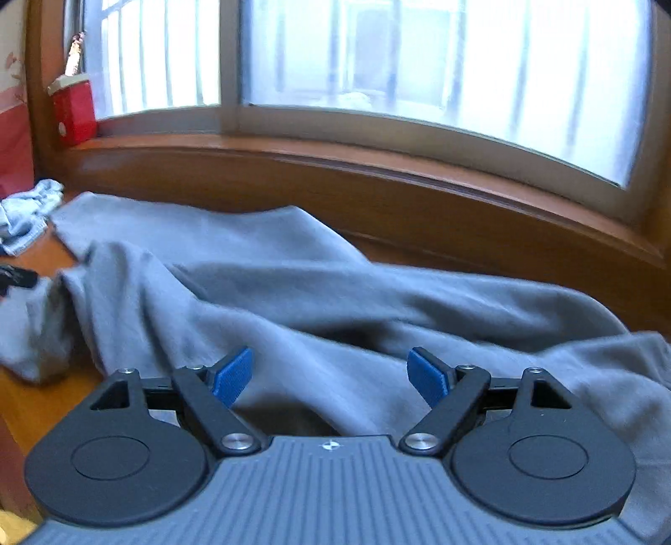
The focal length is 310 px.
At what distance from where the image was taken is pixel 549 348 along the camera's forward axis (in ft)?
0.74

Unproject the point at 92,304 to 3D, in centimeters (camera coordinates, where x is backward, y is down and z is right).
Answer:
(-20.6, 2.2, -20.3)

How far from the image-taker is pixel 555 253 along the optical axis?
1.003 feet

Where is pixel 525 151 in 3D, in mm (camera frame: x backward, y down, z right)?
(-349, -179, 276)

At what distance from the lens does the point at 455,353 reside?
191mm

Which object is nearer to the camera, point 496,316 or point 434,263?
point 496,316

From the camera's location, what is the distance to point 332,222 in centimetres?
41.0

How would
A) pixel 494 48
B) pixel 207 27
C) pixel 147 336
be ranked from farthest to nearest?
pixel 207 27, pixel 494 48, pixel 147 336

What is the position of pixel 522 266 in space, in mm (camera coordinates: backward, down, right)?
(-334, -14, 240)

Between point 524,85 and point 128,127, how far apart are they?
86.6cm

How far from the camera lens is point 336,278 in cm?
25.5

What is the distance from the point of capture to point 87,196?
434mm

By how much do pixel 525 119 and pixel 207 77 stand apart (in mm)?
646

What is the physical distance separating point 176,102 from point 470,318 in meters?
0.78

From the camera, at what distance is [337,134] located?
43.9 centimetres

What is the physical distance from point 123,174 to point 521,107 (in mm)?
748

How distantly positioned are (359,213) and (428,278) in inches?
6.71

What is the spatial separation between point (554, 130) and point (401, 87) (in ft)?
0.88

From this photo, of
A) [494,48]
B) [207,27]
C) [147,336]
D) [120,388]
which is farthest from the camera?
[207,27]

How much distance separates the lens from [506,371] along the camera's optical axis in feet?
0.58

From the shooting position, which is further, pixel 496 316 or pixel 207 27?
pixel 207 27

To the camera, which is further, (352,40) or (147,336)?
(352,40)

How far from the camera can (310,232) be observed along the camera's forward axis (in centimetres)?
31.7
